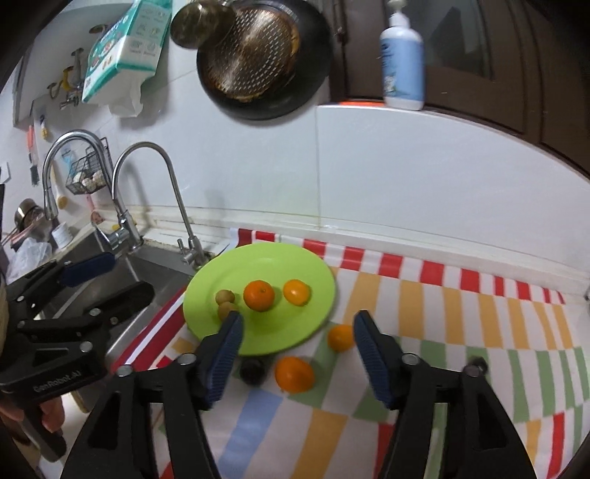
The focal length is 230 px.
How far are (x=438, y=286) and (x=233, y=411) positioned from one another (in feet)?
1.080

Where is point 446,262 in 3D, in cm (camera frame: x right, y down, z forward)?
(24.4, 1.5, 31.8)

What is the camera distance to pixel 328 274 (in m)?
0.322

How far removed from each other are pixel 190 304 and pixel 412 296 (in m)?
0.321

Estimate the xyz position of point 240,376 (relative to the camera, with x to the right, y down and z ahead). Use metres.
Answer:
(-0.062, 0.131, 0.212)

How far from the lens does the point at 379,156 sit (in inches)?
11.25

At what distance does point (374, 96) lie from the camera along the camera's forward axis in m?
0.284

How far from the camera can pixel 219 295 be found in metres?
0.290

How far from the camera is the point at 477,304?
0.869 ft

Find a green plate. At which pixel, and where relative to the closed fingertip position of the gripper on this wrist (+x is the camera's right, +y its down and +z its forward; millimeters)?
(266, 343), offset (-38, 66, 114)

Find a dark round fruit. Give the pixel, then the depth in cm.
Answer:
(252,369), 20.8 cm

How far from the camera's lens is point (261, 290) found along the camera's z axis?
29.0cm

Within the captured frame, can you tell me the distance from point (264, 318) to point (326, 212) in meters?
0.196

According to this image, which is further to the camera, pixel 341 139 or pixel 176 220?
pixel 176 220

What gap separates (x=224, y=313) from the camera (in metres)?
0.266

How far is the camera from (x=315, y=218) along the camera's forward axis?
1.261ft

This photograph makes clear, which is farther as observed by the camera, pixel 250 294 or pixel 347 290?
pixel 347 290

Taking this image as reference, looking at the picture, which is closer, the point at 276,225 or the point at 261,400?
the point at 261,400

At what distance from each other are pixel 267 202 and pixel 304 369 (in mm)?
292
